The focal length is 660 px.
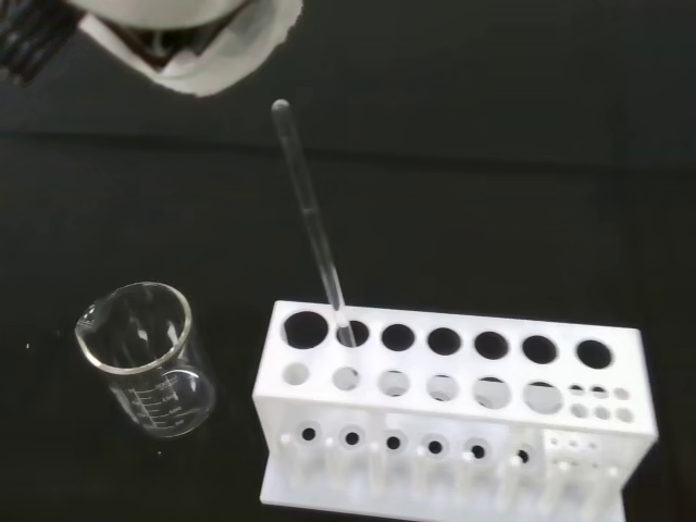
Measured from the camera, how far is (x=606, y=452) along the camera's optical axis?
14.86 inches

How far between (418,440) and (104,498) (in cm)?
21.0

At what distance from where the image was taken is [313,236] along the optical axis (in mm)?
366

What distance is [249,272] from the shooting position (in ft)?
1.83

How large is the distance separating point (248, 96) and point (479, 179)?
27.0 centimetres

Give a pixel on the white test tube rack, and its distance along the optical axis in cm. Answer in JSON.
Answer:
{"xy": [457, 418], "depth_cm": 37.4}

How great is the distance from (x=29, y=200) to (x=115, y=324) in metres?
0.27

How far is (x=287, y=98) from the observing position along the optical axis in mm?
709

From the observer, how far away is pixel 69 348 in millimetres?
520

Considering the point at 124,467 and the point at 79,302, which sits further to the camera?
the point at 79,302

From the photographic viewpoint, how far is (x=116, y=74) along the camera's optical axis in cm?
75.6

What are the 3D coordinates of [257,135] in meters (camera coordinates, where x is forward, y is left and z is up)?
(0.674, 0.095, 0.129)

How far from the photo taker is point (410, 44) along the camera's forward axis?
30.00 inches

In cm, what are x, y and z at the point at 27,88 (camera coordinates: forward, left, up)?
(74.8, 36.0, 19.4)

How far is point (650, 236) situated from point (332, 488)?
1.106 ft

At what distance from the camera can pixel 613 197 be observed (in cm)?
59.0

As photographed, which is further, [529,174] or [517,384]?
[529,174]

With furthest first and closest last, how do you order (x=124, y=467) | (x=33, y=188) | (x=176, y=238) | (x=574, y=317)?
1. (x=33, y=188)
2. (x=176, y=238)
3. (x=574, y=317)
4. (x=124, y=467)
